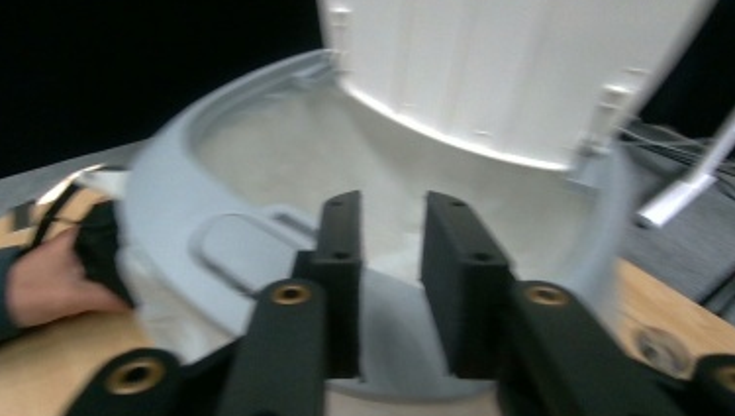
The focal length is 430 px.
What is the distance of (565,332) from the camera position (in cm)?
6.2

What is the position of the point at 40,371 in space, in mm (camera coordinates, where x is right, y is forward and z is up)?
(-272, 338, -136)

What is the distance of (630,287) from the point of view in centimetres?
46.6

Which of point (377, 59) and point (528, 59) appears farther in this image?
point (377, 59)

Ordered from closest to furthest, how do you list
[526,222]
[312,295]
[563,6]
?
1. [312,295]
2. [563,6]
3. [526,222]

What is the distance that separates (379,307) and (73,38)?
1.37m

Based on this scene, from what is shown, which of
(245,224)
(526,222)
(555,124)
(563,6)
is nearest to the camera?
(245,224)

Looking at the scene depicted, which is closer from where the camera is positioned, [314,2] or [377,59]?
[377,59]

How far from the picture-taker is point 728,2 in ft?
5.31

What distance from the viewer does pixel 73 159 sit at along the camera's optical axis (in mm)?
1301

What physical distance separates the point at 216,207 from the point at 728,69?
7.087ft

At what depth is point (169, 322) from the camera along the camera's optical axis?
0.539 feet

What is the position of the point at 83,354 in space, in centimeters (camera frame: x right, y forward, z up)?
(-24.5, 35.3, -12.6)

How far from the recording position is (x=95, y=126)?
50.56 inches

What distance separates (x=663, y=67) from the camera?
0.554ft

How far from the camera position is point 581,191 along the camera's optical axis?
0.18 metres

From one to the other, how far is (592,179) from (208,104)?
0.17m

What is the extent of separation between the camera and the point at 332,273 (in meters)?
0.08

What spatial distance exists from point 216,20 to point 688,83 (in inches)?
73.47

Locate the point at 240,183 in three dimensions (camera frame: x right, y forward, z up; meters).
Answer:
(-0.074, 0.243, 0.014)

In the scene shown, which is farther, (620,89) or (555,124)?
(555,124)

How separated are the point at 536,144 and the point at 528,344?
16.9 cm

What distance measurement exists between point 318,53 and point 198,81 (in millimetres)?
1310
